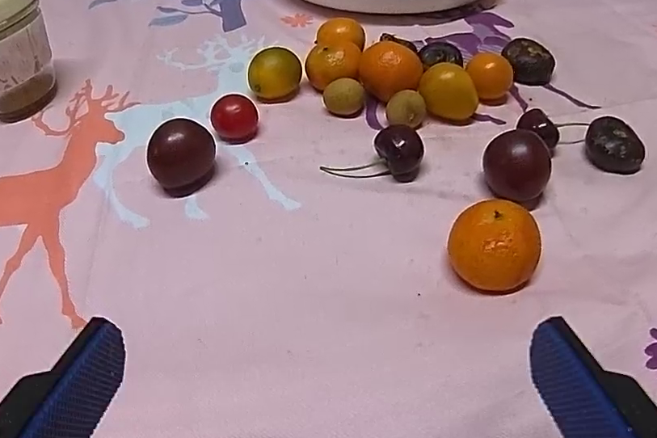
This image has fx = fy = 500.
Prompt: If the photo were flipped upside down, which of the lidded jar or the red tomato located at (233, 116) would end up nearer the bottom edge?
Response: the lidded jar

Prompt: On a mirror-reversed display of this view, which side of the lidded jar would the red tomato located at (233, 116) show up on, right or left?
Response: left

Prompt: To get rid of the dark plum with a single half-width crop, which side should I cut away, right or left?
Response: left

Prompt: Which side of the frame, right or left, is free of the dark plum?
Response: right

Prompt: From the camera's spot, on which side of the lidded jar should I tell someone to look for the dark wrinkled fruit located at (616, 143), left or right?
Response: right

Prompt: Plotting raw top-origin pixel (x, y) centers on a standard y-up chart, which point sits nearer the chart's bottom, the red tomato located at (233, 116) or the lidded jar?
Response: the lidded jar

